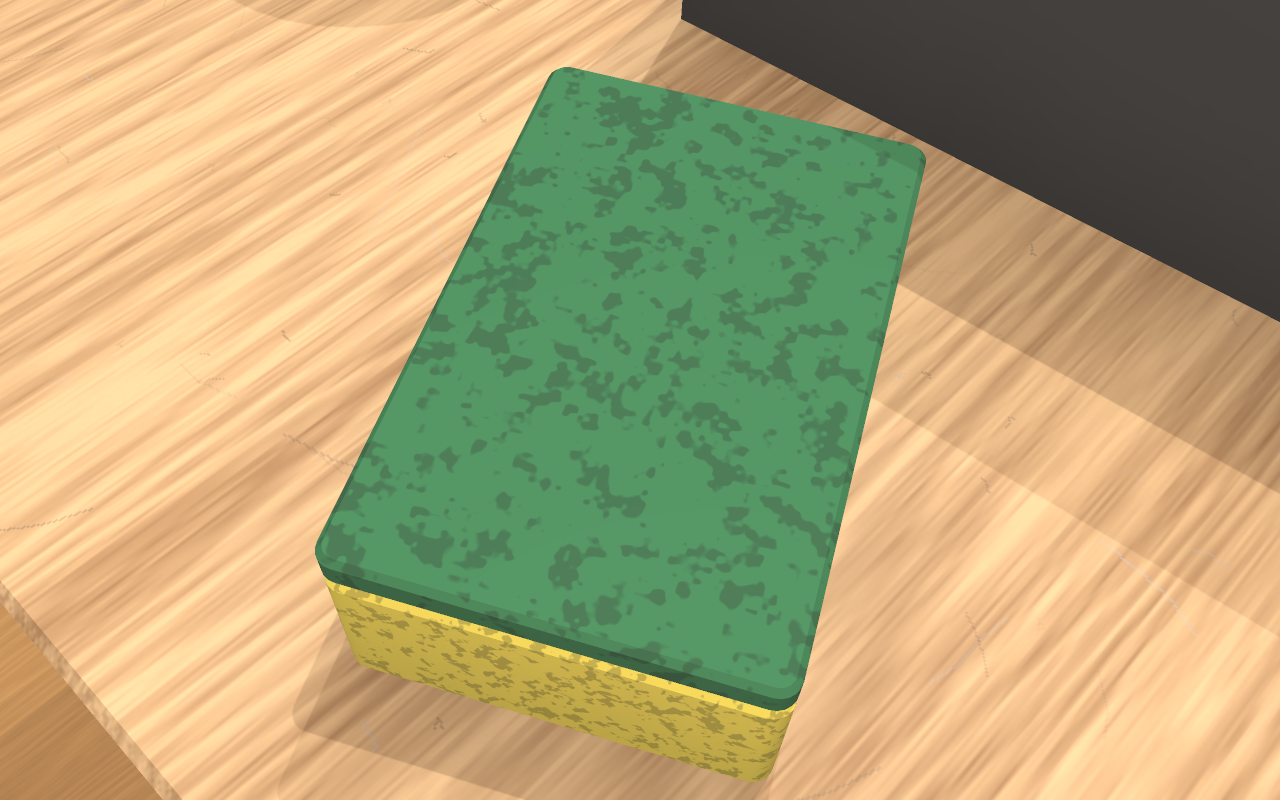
Between the spot at pixel column 390, row 375 and the sponge at column 633, row 423, the object deeper in the scene is the spot at pixel column 390, row 375.
Measured in 3D, the distance from the spot at pixel column 212, row 575 to the sponge at column 633, row 423 is 2.9 in.
Relative to the camera, the spot at pixel column 212, row 575 sits at a depth of 7.9 in.
